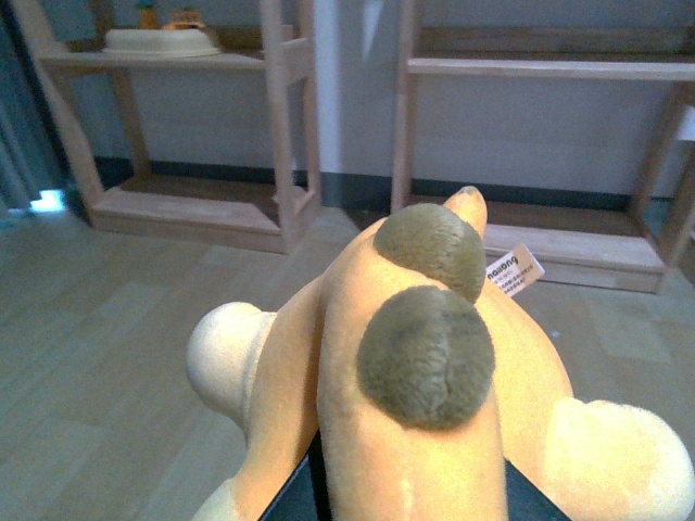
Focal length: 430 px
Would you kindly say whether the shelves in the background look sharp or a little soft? A little soft
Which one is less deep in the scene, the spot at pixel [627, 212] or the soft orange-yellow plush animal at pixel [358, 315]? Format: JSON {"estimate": "soft orange-yellow plush animal at pixel [358, 315]"}
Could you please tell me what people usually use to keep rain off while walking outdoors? An umbrella
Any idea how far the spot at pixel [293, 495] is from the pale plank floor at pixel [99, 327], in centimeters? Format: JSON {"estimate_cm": 97.4}
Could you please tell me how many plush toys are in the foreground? Just one
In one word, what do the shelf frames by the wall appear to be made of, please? Wood
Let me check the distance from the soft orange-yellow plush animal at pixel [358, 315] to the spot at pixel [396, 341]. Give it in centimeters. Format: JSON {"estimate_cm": 1.1}
